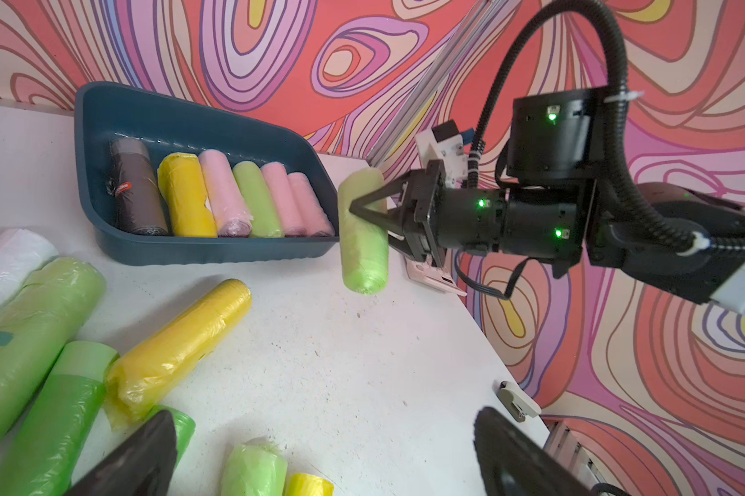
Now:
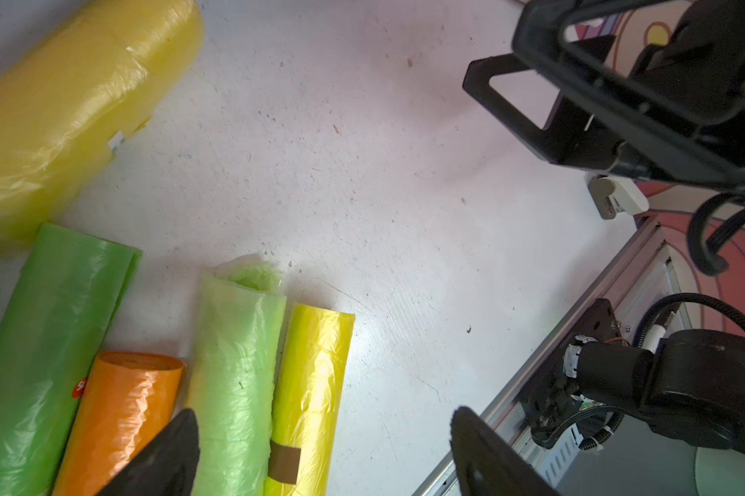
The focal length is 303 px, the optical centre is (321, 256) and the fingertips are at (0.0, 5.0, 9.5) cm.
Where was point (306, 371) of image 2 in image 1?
out of view
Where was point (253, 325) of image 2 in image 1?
[269, 478]
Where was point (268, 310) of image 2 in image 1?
[278, 468]
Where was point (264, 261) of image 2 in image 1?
[269, 442]
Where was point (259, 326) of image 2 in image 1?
[272, 479]
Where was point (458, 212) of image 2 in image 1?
[402, 412]
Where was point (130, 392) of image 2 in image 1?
out of view
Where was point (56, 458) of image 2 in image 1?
out of view
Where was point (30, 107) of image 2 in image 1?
[173, 343]
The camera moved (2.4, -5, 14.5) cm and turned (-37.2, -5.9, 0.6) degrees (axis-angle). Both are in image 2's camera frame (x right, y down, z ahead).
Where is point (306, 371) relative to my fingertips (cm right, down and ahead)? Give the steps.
In image 1: out of view, so can't triangulate
Depth ≈ 18.9 cm
Right of the camera ≈ -0.9 cm
Down from the camera ≈ 6.7 cm
From the fingertips = (right, down, depth) − fingertips = (-0.9, 6.7, 18.9) − (0.0, 5.0, 9.5) = (-0.9, 1.7, 9.4) cm
Is that point where the fingertips would close? no
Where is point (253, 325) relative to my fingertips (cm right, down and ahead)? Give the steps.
In image 1: (269, 478)
Lens distortion: small, but non-square pixels can throw off triangulation
Depth ≈ 16.4 cm
Right of the camera ≈ -3.7 cm
Down from the camera ≈ 3.5 cm
From the fingertips = (right, down, depth) − fingertips = (-3.7, 3.5, 16.4) − (0.0, 5.0, 9.5) = (-3.7, -1.5, 6.9) cm
Is that point where the fingertips would close? no
